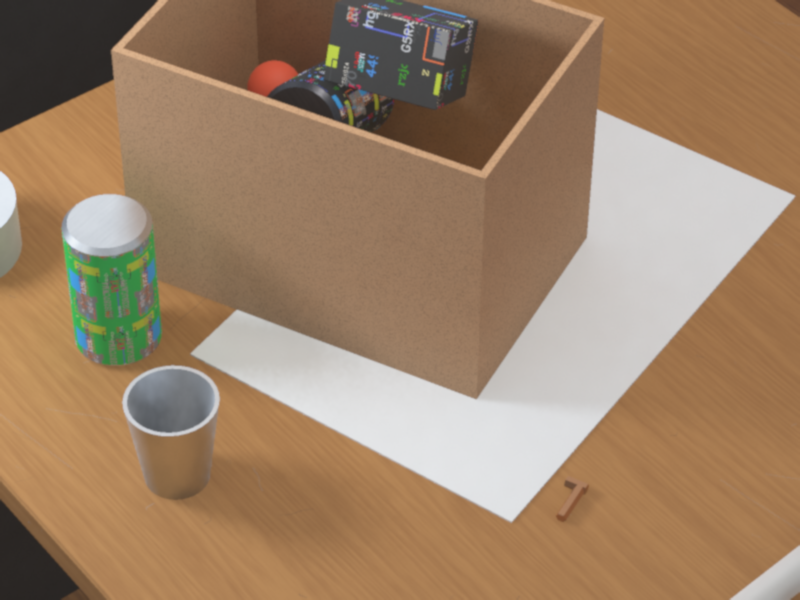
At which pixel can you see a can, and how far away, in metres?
(112,279), 1.822 metres

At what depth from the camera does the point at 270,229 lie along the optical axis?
185.2 centimetres

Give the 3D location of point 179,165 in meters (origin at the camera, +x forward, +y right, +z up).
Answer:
(1.855, -0.163, 0.100)

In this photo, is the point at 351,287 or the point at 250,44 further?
the point at 250,44

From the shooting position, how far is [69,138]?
6.816 feet

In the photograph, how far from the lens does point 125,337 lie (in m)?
1.866

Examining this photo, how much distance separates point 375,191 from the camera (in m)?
1.772

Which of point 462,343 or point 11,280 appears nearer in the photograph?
point 462,343

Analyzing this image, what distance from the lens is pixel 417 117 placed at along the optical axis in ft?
6.523

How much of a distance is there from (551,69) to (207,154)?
26.9cm

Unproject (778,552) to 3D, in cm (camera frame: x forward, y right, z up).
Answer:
(176.4, 26.6, -17.8)

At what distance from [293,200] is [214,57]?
0.192m

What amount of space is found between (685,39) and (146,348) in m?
0.588

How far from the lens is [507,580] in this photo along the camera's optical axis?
1745mm

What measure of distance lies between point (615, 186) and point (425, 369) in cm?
26.9

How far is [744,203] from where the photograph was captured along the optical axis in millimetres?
2023

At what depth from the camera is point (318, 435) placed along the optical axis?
1.841 meters

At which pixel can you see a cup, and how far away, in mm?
(173, 428), 1812 mm
